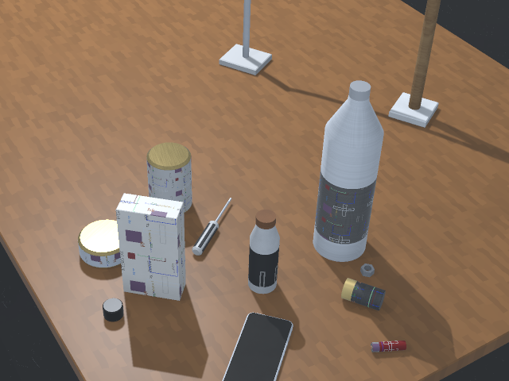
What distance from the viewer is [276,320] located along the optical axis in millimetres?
1259

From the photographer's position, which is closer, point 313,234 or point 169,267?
point 169,267

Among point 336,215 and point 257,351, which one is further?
point 336,215

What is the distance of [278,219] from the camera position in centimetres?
144.6

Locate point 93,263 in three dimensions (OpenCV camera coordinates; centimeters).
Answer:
(-25.6, 11.7, 133.5)

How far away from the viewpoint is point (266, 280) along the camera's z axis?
1.29 metres

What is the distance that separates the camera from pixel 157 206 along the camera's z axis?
3.947ft

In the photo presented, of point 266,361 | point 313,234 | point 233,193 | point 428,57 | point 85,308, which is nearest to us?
point 266,361

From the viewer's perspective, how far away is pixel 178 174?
4.539ft

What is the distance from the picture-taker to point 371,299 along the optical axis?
4.181 feet

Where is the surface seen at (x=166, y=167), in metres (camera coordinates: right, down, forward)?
(-0.143, -0.037, 1.372)

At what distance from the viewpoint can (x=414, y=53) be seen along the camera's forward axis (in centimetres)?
189.2

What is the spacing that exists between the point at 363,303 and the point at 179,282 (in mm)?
282

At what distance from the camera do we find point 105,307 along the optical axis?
1.25 metres

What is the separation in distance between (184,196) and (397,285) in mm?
383

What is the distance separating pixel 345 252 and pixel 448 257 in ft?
0.58

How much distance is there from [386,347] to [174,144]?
1.607 feet

